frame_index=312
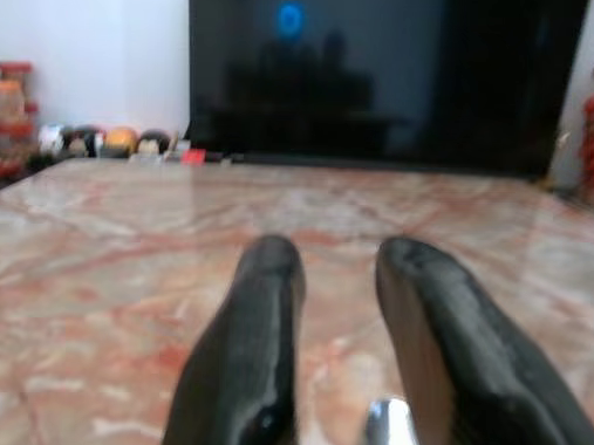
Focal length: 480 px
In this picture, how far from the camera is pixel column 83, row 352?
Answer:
~0.327 m
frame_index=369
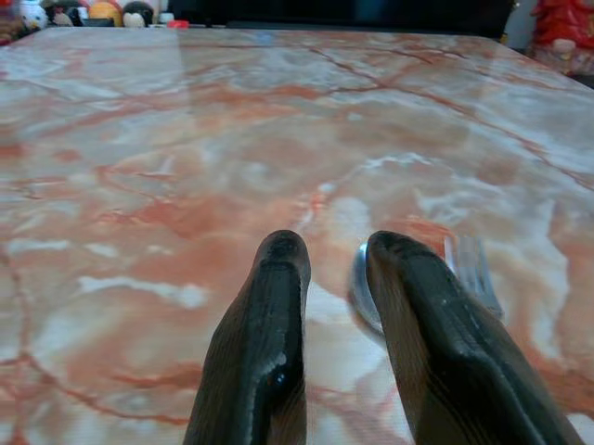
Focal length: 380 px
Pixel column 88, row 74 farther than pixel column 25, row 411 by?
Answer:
~0.342 m
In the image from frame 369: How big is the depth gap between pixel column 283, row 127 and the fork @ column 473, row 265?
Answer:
~0.148 m
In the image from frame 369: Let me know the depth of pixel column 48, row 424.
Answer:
~0.150 m
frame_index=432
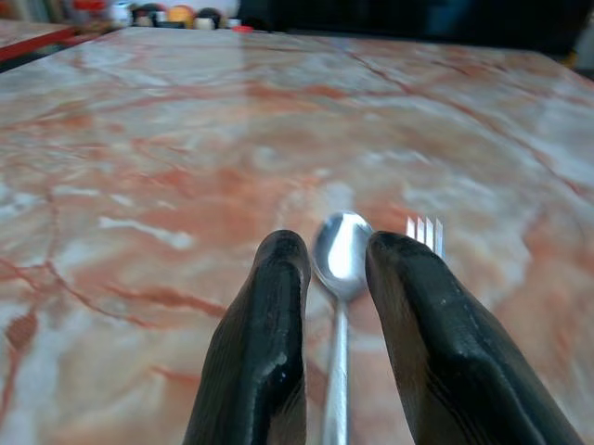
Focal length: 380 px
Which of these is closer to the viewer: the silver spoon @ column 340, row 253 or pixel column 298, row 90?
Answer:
The silver spoon @ column 340, row 253
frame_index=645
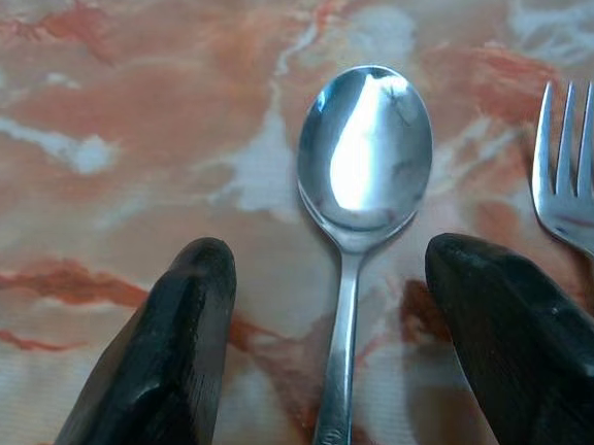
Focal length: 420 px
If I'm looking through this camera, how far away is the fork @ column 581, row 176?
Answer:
~0.126 m
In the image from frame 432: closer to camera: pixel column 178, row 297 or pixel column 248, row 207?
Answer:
Pixel column 178, row 297
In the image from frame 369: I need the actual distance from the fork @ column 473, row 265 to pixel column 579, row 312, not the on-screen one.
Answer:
~0.057 m
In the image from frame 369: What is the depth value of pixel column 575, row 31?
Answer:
~1.092 m
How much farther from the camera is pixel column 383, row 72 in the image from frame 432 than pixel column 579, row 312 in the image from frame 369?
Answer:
0.376 m
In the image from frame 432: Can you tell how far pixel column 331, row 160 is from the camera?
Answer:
~0.335 m
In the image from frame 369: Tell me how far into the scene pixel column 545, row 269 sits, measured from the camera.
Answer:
~0.225 m
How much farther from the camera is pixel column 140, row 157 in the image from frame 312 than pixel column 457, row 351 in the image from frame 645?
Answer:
1.202 m
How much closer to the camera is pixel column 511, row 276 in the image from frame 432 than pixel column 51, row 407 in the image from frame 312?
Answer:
0.051 m
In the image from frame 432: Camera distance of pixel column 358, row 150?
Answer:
~0.354 m
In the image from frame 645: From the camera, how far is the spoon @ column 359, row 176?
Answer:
~0.117 m
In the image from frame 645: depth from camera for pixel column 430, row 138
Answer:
~0.123 m
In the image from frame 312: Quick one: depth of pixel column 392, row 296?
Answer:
~0.093 m
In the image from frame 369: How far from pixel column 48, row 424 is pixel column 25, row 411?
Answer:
~0.013 m
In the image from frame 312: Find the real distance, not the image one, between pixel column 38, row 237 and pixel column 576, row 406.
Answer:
~0.559 m
